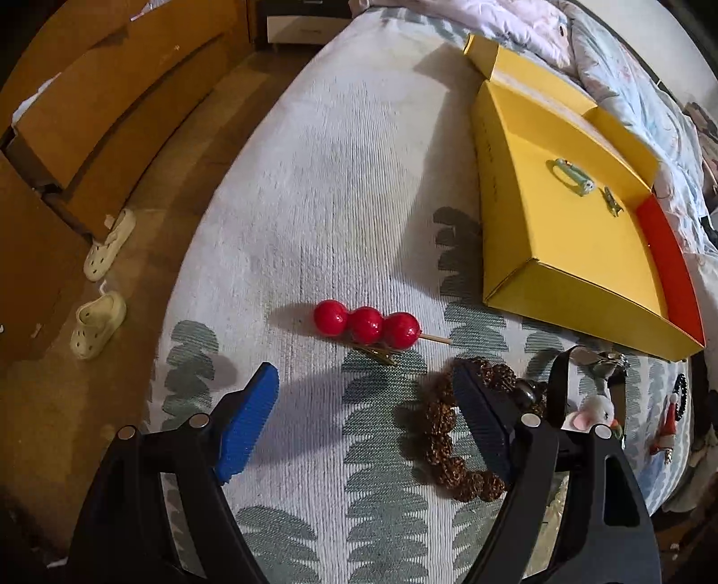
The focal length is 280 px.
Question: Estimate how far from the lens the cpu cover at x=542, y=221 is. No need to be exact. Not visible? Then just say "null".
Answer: null

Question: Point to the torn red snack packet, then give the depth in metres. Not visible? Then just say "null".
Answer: null

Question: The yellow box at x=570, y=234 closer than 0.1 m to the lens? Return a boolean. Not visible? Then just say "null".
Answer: False.

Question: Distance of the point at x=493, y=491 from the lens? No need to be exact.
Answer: The image puts the point at x=493, y=491 at a depth of 0.12 m.

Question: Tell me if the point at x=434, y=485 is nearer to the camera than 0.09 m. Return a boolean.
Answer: False

